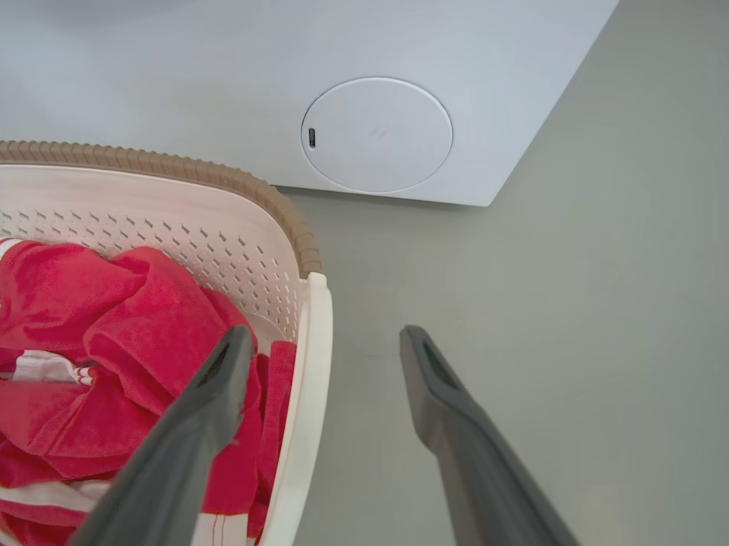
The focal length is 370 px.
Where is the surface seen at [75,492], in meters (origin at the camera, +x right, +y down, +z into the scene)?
(-0.155, 0.118, 0.173)

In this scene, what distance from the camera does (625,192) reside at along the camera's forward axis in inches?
15.24

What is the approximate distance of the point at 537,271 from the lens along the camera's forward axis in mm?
374

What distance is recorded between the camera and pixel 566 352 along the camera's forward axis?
1.143 ft

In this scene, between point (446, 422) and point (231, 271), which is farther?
point (231, 271)

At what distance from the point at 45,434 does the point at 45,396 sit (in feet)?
0.11

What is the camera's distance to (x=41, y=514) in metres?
0.16

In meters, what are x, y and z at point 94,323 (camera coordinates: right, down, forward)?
(-0.173, 0.032, 0.217)

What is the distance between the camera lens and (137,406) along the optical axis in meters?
0.19

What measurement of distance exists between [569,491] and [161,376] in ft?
0.99

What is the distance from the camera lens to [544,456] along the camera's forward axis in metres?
0.30

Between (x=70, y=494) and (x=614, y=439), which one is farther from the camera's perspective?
(x=614, y=439)

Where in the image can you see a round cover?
(376, 135)

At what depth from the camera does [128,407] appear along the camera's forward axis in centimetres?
19.1

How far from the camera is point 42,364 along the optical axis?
0.21 meters

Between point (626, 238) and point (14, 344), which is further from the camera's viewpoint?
point (626, 238)

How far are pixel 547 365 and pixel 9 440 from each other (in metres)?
0.39

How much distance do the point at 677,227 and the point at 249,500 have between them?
0.45 meters
